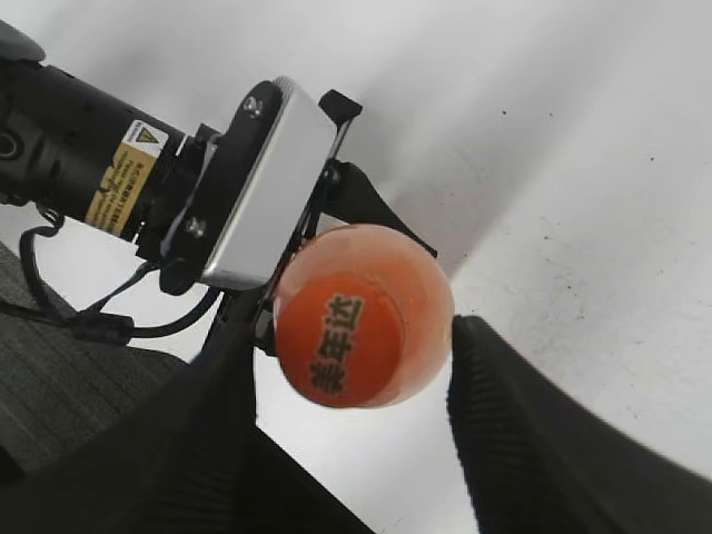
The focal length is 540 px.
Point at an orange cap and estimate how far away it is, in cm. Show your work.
Position in the image: (339, 328)
Edges: (339, 272), (339, 406)
Span in the image = 406 - 272 = 134 px
Real span ≈ 2.9 cm
Distance = focal length · real span / span in the image = 540 · 2.9 / 134 = 11.7 cm
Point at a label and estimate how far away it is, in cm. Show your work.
Position in the image: (145, 141)
Edges: (100, 228), (151, 126)
Span in the image = √((151 - 100)² + (228 - 126)²) = 114 px
Real span ≈ 4.9 cm
Distance = focal length · real span / span in the image = 540 · 4.9 / 114 = 23.2 cm
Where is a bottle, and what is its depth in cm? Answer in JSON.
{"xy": [364, 306], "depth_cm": 11.8}
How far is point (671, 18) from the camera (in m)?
0.349
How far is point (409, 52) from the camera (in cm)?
36.8
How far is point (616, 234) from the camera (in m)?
0.350
